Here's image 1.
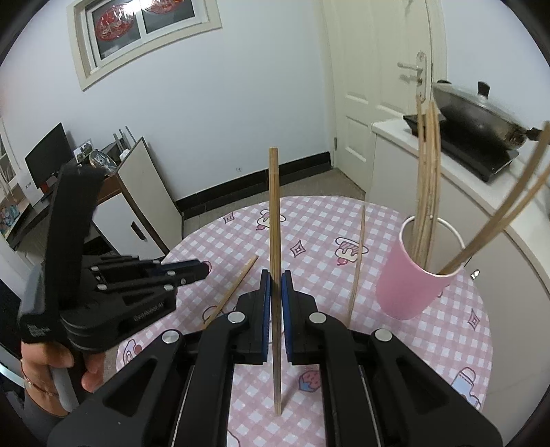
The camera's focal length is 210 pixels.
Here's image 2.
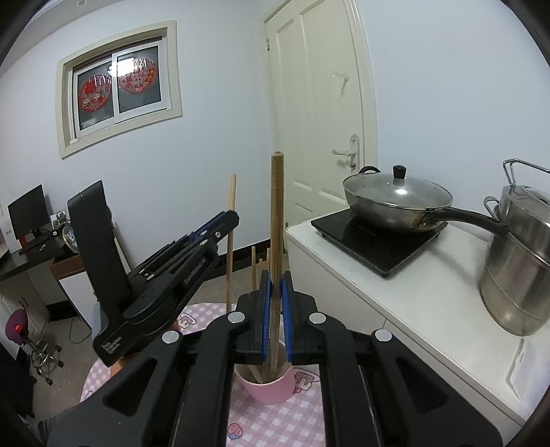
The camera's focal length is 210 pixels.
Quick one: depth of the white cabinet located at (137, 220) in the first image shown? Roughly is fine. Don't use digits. Ninety centimetres.
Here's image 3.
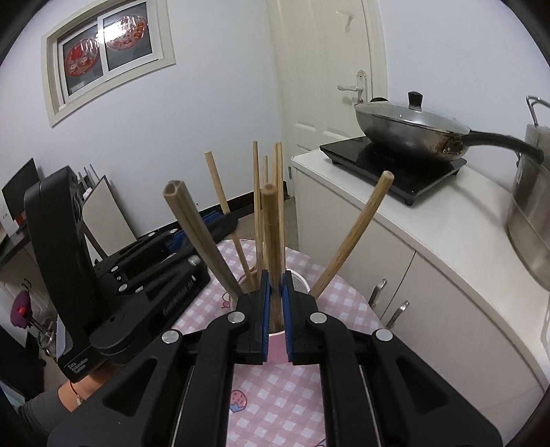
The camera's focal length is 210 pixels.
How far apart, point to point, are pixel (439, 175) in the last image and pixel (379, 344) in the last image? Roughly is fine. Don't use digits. Forty-four centimetres.
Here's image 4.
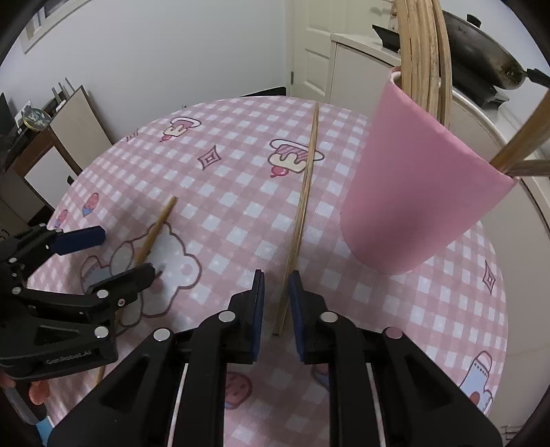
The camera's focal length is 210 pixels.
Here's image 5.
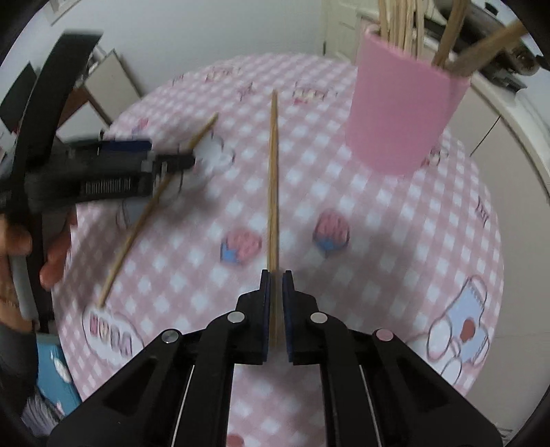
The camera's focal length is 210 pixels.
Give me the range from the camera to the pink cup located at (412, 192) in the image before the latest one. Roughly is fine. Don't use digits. Seven centimetres.
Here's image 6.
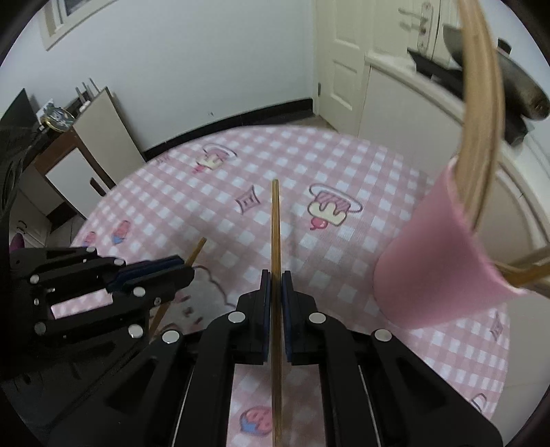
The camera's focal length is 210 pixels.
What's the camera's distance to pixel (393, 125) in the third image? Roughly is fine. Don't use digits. Thirty-three centimetres.
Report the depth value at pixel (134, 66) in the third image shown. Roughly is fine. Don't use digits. Ninety-one centimetres.
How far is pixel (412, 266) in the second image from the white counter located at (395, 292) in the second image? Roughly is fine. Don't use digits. Eleven centimetres.
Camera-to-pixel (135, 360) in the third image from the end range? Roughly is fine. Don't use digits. Five centimetres.
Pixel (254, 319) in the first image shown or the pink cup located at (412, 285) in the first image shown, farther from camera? The pink cup located at (412, 285) in the first image shown.
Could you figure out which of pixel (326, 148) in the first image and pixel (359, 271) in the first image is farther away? Pixel (326, 148) in the first image.
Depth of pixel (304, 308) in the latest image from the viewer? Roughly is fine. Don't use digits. Nine centimetres.
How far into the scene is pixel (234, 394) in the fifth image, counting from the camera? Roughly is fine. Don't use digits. Eleven centimetres.
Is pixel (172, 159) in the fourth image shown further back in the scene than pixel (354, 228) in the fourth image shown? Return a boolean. True
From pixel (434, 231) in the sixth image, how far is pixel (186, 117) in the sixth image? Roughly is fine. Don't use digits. One hundred fifty-five centimetres.
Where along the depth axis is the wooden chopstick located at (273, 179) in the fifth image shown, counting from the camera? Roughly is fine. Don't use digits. Seventeen centimetres.
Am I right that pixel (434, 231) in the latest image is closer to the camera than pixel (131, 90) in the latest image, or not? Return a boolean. True
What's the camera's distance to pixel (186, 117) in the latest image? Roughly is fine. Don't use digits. One hundred twenty-five centimetres.
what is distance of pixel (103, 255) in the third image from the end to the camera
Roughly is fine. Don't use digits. Fourteen centimetres.
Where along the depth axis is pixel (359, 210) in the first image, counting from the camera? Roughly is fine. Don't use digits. Thirty-six centimetres.
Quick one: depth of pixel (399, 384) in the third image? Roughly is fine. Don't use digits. Four centimetres.
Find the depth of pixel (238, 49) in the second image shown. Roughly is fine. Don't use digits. One hundred twenty-one centimetres.
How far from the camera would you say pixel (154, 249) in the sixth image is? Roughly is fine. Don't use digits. Eighteen centimetres.
